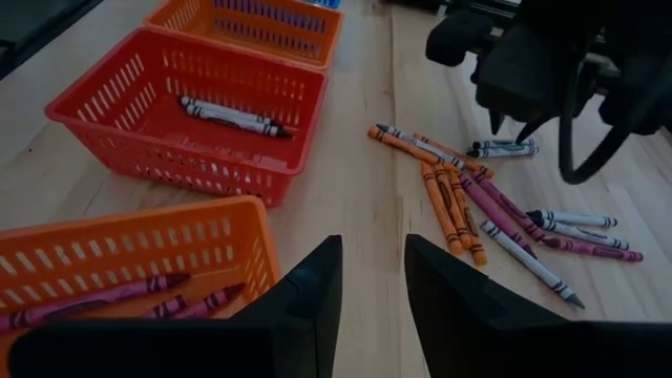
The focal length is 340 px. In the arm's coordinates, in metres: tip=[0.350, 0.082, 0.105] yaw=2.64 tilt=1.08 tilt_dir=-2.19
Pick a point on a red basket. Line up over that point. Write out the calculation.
Red basket: pixel (120, 110)
Going straight down, the gripper lands at: (314, 352)
Error right in the picture ≈ -0.155 m
Error up in the picture ≈ 0.147 m
Picture right, in the arm's axes = (cos(yaw), sin(yaw)) = (cos(2.64), sin(2.64)) = (-0.877, 0.481)
Picture up, in the arm's axes = (-sin(yaw), cos(yaw)) = (-0.481, -0.877)
Move = error right × picture right + error up × picture up = -0.155 × (-0.877, 0.481) + 0.147 × (-0.481, -0.877) = (0.065, -0.203) m
Goal = tip + move = (0.350, 0.082) + (0.065, -0.203) = (0.415, -0.121) m
Length of the move = √(0.065² + (-0.203)²) = 0.213 m
Lined up to begin with (within 0.02 m)? 0.213 ≥ 0.02, so no
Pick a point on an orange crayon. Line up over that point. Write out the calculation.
Orange crayon: pixel (448, 230)
Going straight down, the gripper lands at: (314, 352)
Error right in the picture ≈ 0.099 m
Error up in the picture ≈ 0.092 m
Picture right, in the arm's axes = (cos(yaw), sin(yaw)) = (cos(2.64), sin(2.64)) = (-0.877, 0.481)
Picture up, in the arm's axes = (-sin(yaw), cos(yaw)) = (-0.481, -0.877)
Move = error right × picture right + error up × picture up = 0.099 × (-0.877, 0.481) + 0.092 × (-0.481, -0.877) = (-0.131, -0.033) m
Goal = tip + move = (0.350, 0.082) + (-0.131, -0.033) = (0.219, 0.049) m
Length of the move = √((-0.131)² + (-0.033)²) = 0.135 m
Lined up to begin with (within 0.02 m)? 0.135 ≥ 0.02, so no
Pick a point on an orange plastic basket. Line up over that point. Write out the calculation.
Orange plastic basket: pixel (288, 29)
Going straight down, the gripper lands at: (314, 352)
Error right in the picture ≈ -0.049 m
Error up in the picture ≈ 0.303 m
Picture right, in the arm's axes = (cos(yaw), sin(yaw)) = (cos(2.64), sin(2.64)) = (-0.877, 0.481)
Picture up, in the arm's axes = (-sin(yaw), cos(yaw)) = (-0.481, -0.877)
Move = error right × picture right + error up × picture up = -0.049 × (-0.877, 0.481) + 0.303 × (-0.481, -0.877) = (-0.103, -0.289) m
Goal = tip + move = (0.350, 0.082) + (-0.103, -0.289) = (0.247, -0.207) m
Length of the move = √((-0.103)² + (-0.289)²) = 0.307 m
Lined up to begin with (within 0.02 m)? 0.307 ≥ 0.02, so no
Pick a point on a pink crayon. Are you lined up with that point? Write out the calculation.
Pink crayon: pixel (481, 198)
Going straight down, the gripper lands at: (314, 352)
Error right in the picture ≈ 0.137 m
Error up in the picture ≈ 0.130 m
Picture right, in the arm's axes = (cos(yaw), sin(yaw)) = (cos(2.64), sin(2.64)) = (-0.877, 0.481)
Picture up, in the arm's axes = (-sin(yaw), cos(yaw)) = (-0.481, -0.877)
Move = error right × picture right + error up × picture up = 0.137 × (-0.877, 0.481) + 0.130 × (-0.481, -0.877) = (-0.183, -0.048) m
Goal = tip + move = (0.350, 0.082) + (-0.183, -0.048) = (0.167, 0.034) m
Length of the move = √((-0.183)² + (-0.048)²) = 0.189 m
Lined up (within 0.02 m)? 0.189 ≥ 0.02, so no
